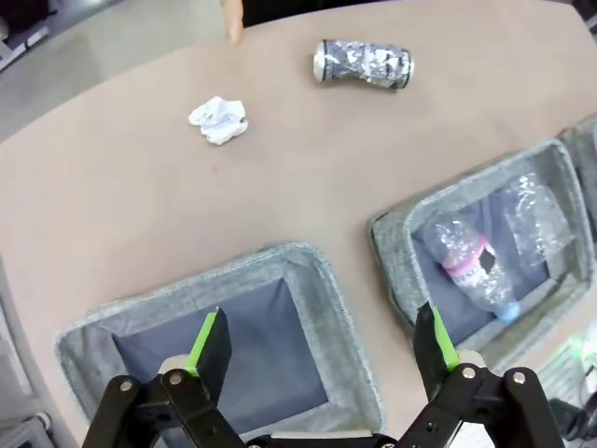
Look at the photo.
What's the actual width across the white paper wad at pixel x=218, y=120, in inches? I'd put it at 2.2 in.
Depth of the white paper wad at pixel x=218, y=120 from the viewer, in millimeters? It's about 357 mm away.
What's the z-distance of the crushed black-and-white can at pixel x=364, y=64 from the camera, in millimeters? I'd say 347 mm.
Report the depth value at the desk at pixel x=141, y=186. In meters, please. 0.352 m or so.
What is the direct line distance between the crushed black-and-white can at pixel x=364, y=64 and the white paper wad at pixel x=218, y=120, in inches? I'd say 6.9 in.
